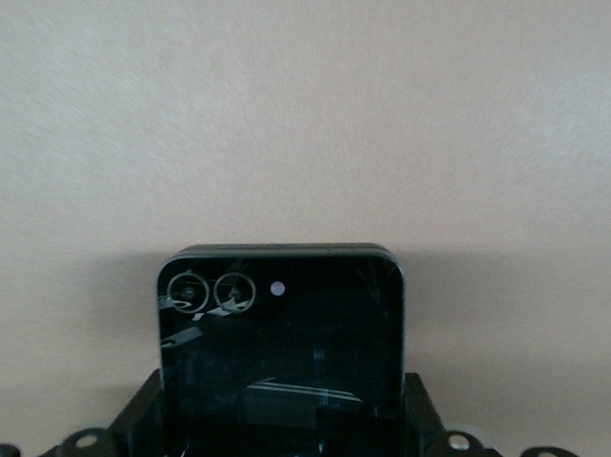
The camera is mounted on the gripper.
> How much distance separates the camera from the surface at (563, 270) in cm?
approximately 19.4 centimeters
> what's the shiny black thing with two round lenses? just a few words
a black phone
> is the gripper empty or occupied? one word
occupied
> Who's farther from the camera here, the small black flip phone seen at (279, 366) or the surface at (165, 239)?
the surface at (165, 239)
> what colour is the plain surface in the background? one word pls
beige
